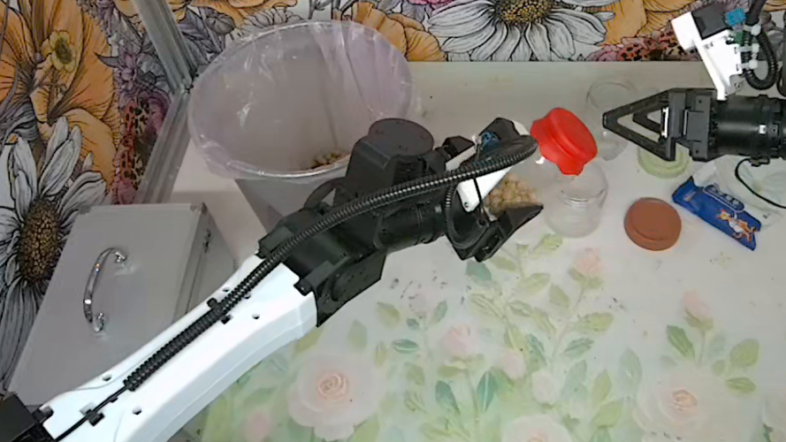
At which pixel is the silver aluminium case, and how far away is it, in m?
(108, 259), 0.770 m
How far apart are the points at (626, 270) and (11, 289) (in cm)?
80.3
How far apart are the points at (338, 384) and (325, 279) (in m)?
0.42
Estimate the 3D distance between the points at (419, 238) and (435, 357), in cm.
33.7
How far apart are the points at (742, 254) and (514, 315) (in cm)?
35.4
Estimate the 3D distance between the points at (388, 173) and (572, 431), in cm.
48.1
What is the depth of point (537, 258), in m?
0.99
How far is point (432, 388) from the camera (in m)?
0.87
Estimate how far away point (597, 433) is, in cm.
83.4
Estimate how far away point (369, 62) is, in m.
0.90
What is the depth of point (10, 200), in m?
0.81
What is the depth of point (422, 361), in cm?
89.3
